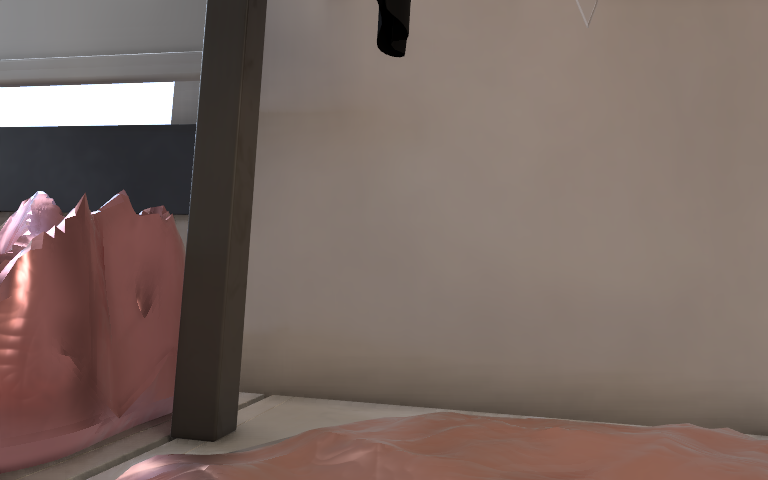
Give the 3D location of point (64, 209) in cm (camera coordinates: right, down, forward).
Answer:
(-33.9, -3.2, 56.3)

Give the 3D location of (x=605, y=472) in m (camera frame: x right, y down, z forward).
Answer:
(0.092, 0.097, 0.221)

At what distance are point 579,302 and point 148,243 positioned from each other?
357 millimetres

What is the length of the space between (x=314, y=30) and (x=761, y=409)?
0.524 meters

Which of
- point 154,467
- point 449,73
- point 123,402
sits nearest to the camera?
point 154,467

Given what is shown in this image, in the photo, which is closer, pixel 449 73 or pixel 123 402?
pixel 123 402

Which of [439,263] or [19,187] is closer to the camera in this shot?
[439,263]

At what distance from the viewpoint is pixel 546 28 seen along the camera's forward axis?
0.496 meters

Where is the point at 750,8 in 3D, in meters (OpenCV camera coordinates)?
(0.321, -0.203, 0.465)

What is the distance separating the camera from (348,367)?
1.619 feet

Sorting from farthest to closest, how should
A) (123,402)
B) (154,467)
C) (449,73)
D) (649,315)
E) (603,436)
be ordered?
(449,73) > (649,315) > (123,402) > (603,436) > (154,467)

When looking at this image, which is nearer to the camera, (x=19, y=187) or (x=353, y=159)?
(x=353, y=159)

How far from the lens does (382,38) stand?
40.5 centimetres

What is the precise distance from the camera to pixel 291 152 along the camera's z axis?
528mm

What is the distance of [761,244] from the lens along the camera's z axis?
44.3 cm

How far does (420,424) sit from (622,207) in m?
0.297

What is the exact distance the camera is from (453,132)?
0.500m

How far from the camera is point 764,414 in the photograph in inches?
16.88

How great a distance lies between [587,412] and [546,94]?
28.4 centimetres

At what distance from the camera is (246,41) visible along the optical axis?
366 mm

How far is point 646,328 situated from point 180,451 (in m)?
0.373

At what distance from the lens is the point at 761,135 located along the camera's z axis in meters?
0.452

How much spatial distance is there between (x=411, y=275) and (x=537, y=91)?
20.6 cm
